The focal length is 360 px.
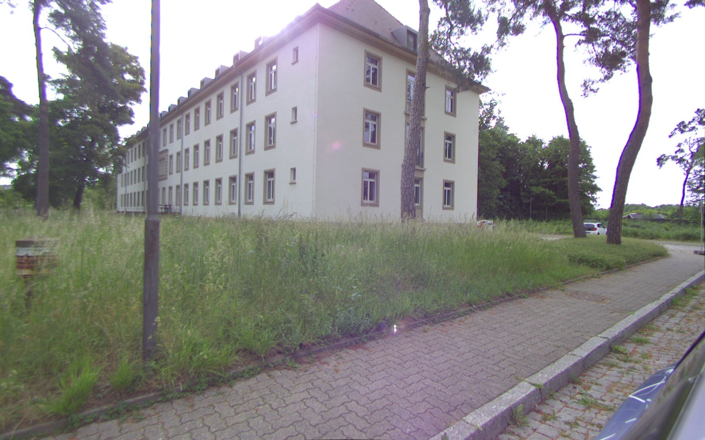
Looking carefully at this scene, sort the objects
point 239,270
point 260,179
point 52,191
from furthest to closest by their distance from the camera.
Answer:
point 52,191
point 260,179
point 239,270

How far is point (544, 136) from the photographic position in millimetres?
72918

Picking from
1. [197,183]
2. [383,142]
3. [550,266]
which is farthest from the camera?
[197,183]

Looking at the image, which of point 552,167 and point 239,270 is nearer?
point 239,270

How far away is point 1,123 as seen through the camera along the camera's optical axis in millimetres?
37581

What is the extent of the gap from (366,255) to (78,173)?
4598 cm

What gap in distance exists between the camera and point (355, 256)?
19.1 ft

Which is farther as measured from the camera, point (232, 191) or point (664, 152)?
point (664, 152)

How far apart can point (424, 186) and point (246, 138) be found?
13251 millimetres

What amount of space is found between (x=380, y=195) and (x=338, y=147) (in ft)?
14.2

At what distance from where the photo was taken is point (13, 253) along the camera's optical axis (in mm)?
3304

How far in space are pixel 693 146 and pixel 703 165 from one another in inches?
165

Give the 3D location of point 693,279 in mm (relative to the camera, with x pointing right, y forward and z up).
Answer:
(8796, 9267, -1555)

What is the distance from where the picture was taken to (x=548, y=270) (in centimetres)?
816

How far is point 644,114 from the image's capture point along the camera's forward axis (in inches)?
557

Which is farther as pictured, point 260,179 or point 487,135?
point 487,135

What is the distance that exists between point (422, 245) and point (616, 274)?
20.7 feet

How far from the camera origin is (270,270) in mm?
5525

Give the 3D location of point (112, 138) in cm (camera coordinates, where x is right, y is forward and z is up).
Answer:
(-2660, 4114, 842)

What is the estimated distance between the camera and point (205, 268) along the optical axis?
5.04m

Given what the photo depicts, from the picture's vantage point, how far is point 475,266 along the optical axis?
7.07m

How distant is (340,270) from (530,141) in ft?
248

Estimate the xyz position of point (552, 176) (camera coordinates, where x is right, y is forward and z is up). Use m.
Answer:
(38.36, 68.16, 7.12)
